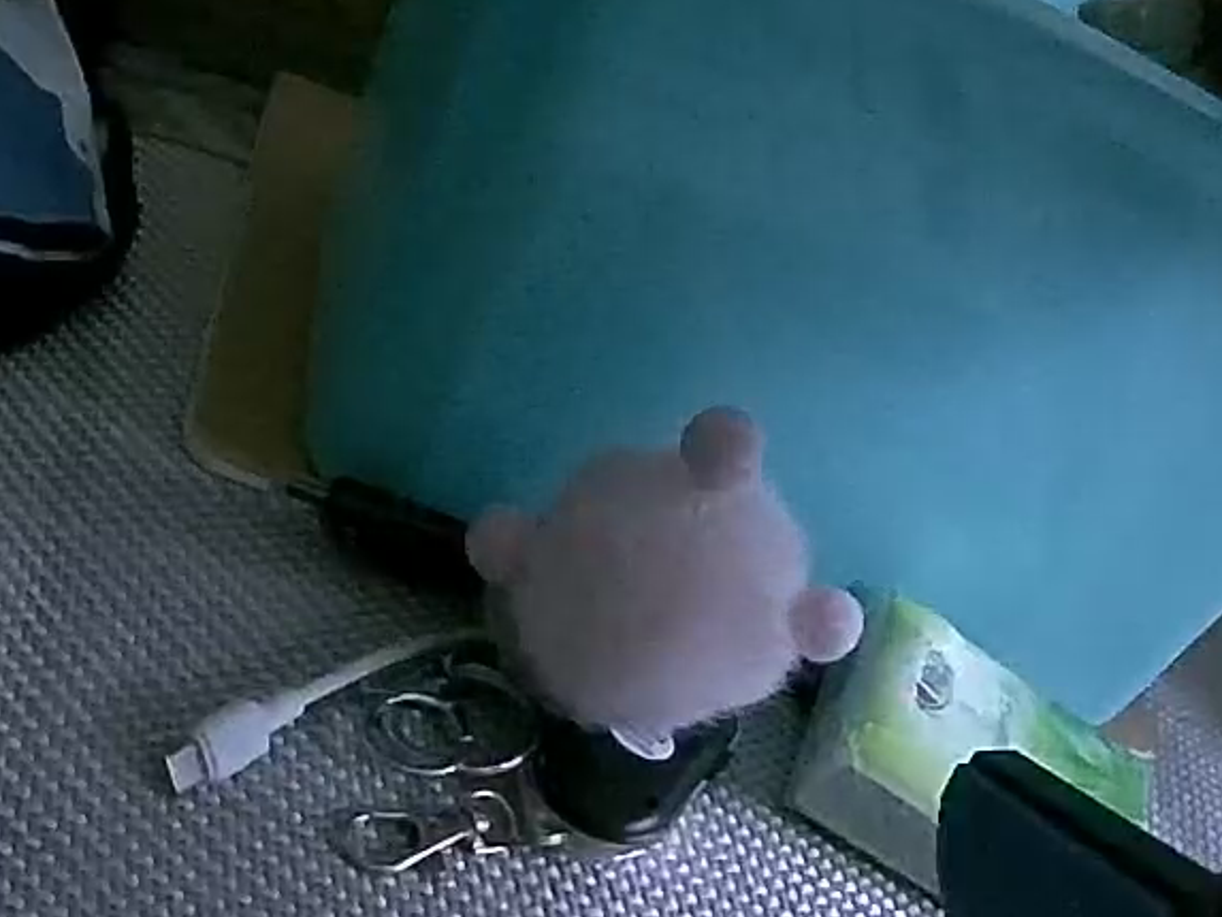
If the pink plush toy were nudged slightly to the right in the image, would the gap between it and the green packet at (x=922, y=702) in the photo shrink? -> Yes
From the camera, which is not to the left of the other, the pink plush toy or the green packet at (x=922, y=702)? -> The green packet
